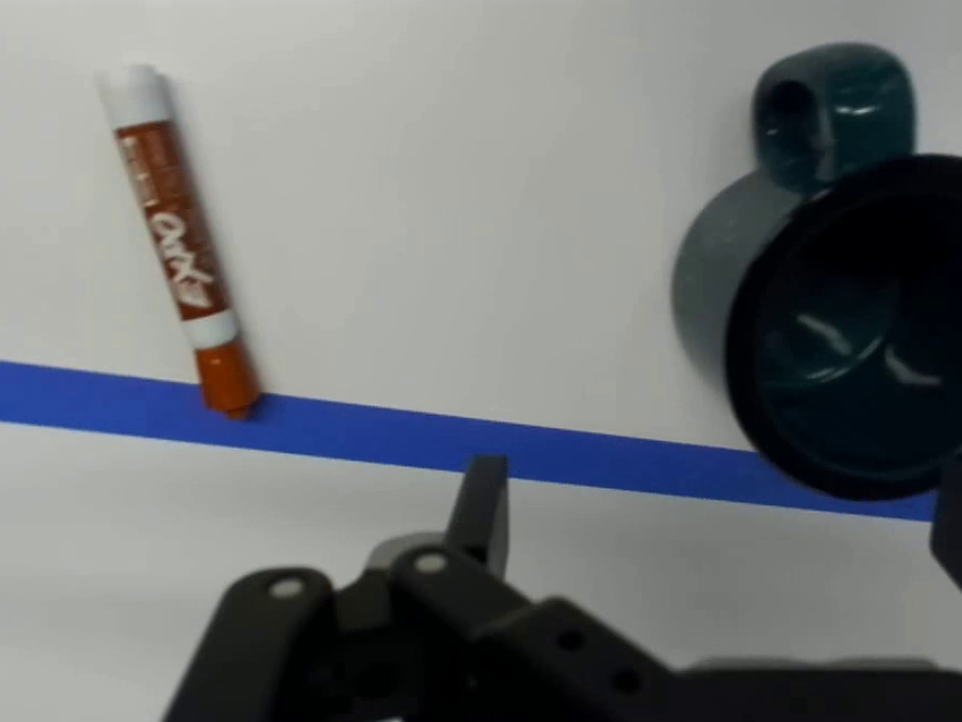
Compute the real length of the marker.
12.1 cm
